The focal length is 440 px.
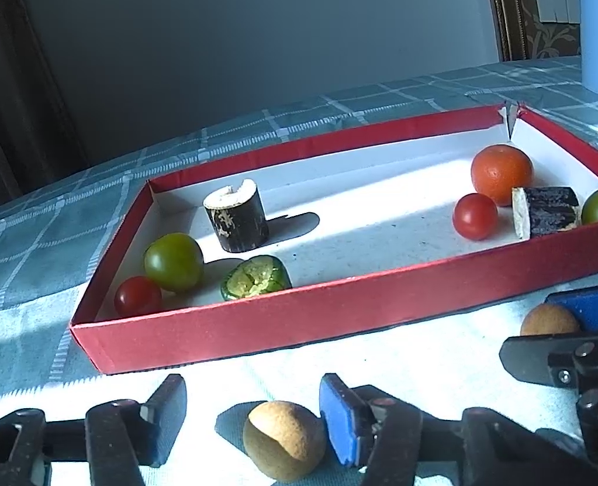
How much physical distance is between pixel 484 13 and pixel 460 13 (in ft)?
0.21

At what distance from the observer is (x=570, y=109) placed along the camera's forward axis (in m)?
0.40

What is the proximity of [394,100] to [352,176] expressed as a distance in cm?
25.3

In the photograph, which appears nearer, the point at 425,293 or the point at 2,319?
the point at 425,293

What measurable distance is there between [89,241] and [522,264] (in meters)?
0.34

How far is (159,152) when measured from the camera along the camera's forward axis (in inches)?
21.91

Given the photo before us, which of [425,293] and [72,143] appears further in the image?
[72,143]

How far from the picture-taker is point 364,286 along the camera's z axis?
0.577ft

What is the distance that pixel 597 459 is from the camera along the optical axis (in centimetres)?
8.3

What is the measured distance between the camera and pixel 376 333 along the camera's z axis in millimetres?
193

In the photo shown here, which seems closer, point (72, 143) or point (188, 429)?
point (188, 429)

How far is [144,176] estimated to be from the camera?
457mm

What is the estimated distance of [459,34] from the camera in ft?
3.27

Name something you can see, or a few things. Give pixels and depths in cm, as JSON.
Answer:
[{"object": "orange mandarin", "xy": [501, 175], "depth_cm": 24.9}, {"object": "red box", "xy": [352, 309], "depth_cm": 18.4}]

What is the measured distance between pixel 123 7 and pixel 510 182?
3.746ft

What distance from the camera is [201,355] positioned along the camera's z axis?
0.19 m

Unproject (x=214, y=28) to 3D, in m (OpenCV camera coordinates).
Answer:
(-0.209, -0.569, 1.039)

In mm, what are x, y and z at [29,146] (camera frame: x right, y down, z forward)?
(-720, -278, 1002)
